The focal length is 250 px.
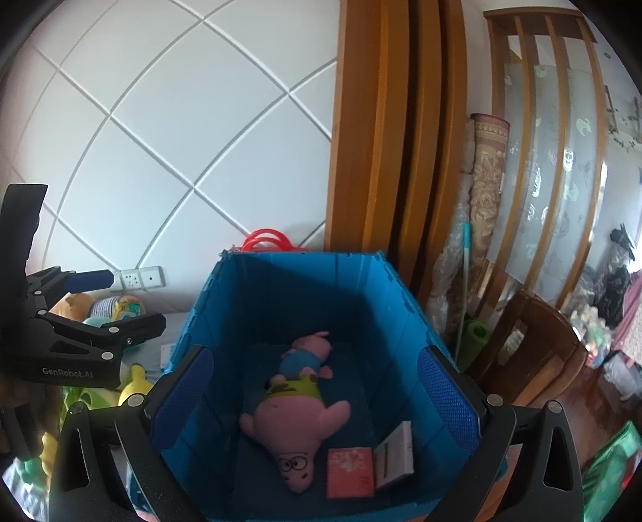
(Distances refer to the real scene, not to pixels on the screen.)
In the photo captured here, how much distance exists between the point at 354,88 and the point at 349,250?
21.10 inches

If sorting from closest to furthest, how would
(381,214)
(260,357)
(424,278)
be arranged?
(260,357), (381,214), (424,278)

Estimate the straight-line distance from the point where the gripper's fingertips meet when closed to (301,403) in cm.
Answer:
37.3

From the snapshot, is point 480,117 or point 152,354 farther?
point 480,117

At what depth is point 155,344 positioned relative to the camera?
0.662m

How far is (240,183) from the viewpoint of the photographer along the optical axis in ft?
2.396

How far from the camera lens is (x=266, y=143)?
690 millimetres

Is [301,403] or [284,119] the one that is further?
[284,119]

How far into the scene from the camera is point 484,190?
33.01 inches

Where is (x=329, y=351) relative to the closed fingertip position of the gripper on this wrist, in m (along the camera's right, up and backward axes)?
(0.035, -0.175, -0.528)

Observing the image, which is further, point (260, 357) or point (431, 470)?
point (260, 357)

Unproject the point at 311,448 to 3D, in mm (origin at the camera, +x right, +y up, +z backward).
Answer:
(-9, -338, -396)

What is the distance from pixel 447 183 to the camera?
773 millimetres

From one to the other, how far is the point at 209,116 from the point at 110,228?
1.665 ft

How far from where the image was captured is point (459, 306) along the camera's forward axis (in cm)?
108.4

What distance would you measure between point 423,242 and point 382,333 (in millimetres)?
528

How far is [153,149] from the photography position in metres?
0.576

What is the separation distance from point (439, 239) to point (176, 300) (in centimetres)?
105.5

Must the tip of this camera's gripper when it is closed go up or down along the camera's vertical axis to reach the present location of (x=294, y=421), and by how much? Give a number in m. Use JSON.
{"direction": "down", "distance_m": 0.242}

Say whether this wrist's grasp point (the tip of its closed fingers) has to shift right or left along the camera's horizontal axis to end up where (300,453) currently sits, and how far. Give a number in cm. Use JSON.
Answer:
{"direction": "left", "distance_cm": 3.2}

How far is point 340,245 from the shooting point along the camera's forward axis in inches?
32.34

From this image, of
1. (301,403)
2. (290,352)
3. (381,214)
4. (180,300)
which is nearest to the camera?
(301,403)

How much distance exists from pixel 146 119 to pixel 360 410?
103.7cm

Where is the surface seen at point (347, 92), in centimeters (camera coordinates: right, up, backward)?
(8.9, 52.4, -57.1)

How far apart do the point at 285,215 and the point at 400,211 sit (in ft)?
1.319

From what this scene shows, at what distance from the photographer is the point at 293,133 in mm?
700

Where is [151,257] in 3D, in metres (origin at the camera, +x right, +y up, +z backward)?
(-0.584, 0.061, -0.738)
